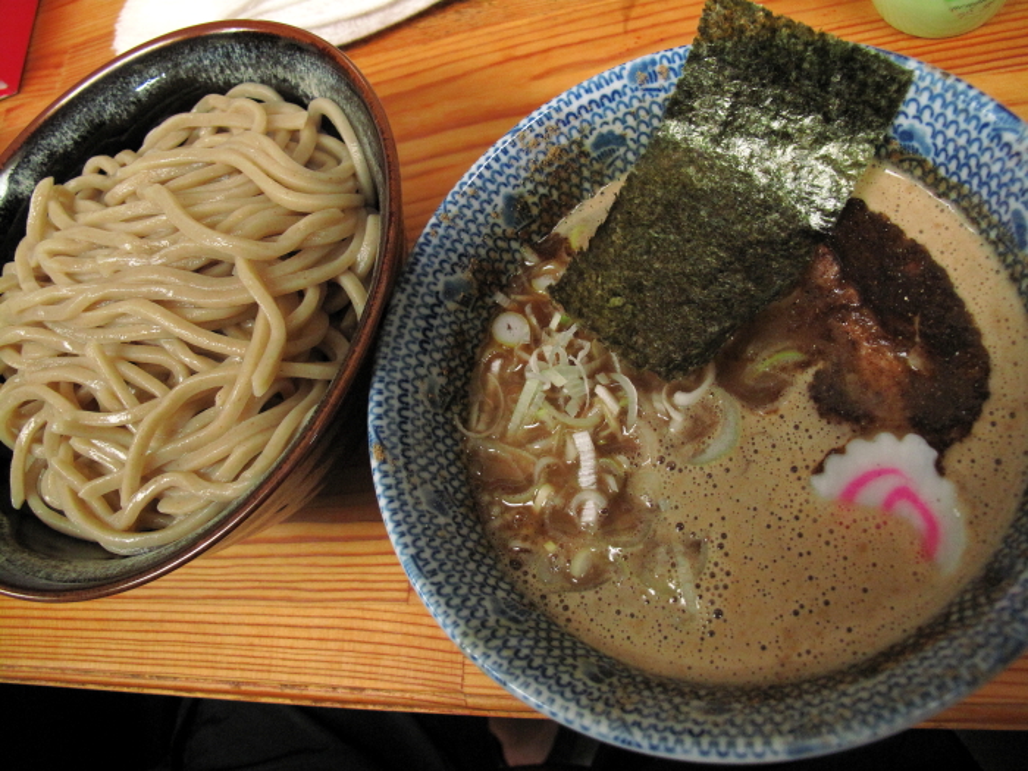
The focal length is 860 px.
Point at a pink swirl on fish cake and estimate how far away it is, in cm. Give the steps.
Location: (899, 489)
Endpoints: (842, 453), (965, 536)
Apparent size = sqrt((965 - 842)**2 + (536 - 453)**2) = 148 px
Physical size ~ 3.8 cm
Distance from the camera = focal length * physical size / apparent size = 860 * 3.8 / 148 = 22.1 cm
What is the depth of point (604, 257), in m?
0.238
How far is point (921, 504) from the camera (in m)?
0.216
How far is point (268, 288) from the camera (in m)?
0.230
